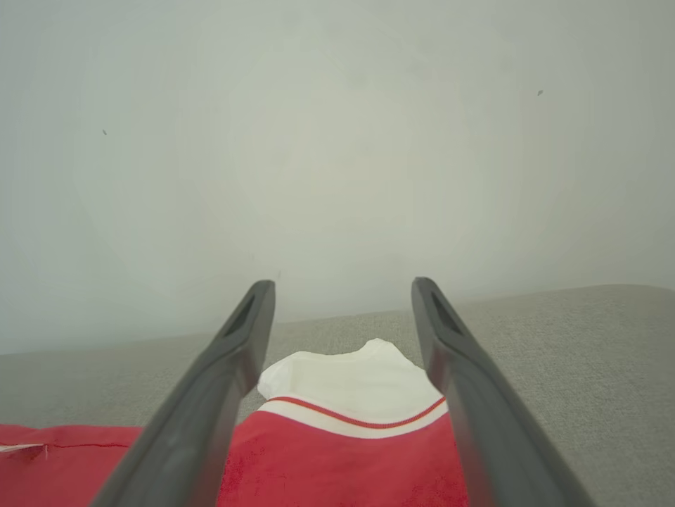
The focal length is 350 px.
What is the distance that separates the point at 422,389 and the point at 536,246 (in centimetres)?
34.3

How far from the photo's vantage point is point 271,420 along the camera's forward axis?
0.22m

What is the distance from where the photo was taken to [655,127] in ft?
1.35

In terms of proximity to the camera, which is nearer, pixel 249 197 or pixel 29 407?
pixel 29 407

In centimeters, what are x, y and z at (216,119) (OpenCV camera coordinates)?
(-15.8, -17.6, 47.1)

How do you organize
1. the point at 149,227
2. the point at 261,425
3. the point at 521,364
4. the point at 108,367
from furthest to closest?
1. the point at 149,227
2. the point at 108,367
3. the point at 521,364
4. the point at 261,425

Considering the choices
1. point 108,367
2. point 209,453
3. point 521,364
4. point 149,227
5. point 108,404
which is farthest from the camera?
point 149,227

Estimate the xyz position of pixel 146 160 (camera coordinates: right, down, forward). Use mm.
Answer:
(-267, -130, 499)

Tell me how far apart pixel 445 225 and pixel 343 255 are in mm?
154

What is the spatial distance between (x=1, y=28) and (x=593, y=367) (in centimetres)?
77.6

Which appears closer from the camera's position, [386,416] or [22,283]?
[386,416]

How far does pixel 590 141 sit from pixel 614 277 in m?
0.21

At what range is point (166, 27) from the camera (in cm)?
44.2

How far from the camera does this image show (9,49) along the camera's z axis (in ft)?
1.54

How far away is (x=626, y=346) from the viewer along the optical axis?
259 millimetres

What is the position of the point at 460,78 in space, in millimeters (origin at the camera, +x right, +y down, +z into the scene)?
(149, -213, 423)

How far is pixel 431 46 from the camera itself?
0.42 meters

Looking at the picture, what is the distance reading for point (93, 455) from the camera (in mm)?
239

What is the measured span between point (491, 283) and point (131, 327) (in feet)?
1.98

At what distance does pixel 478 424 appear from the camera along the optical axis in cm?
6.2

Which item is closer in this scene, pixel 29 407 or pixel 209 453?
pixel 209 453

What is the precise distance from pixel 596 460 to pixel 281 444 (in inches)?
7.35

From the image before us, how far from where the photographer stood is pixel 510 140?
43.9 cm
